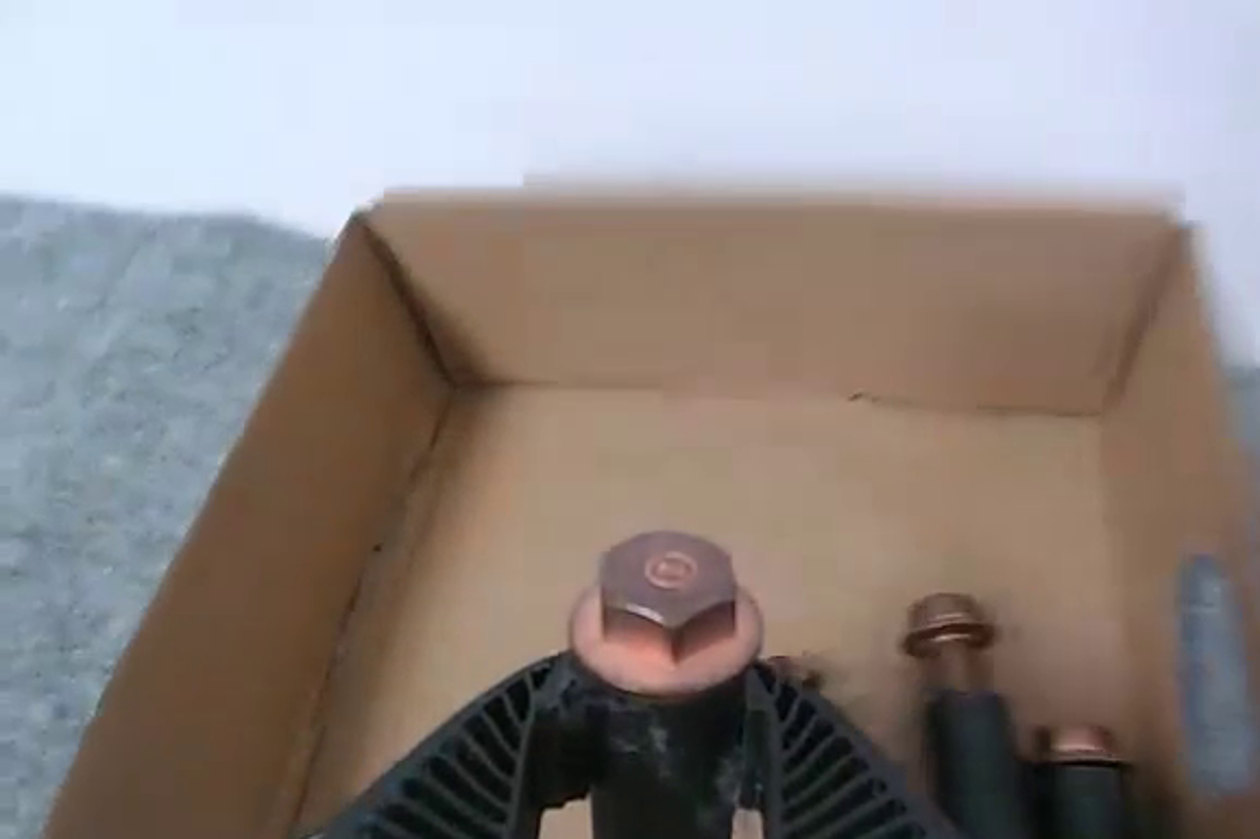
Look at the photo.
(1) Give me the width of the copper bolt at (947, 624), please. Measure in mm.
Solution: 18
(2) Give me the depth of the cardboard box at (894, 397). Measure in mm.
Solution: 273
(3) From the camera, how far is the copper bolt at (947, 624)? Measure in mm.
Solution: 227
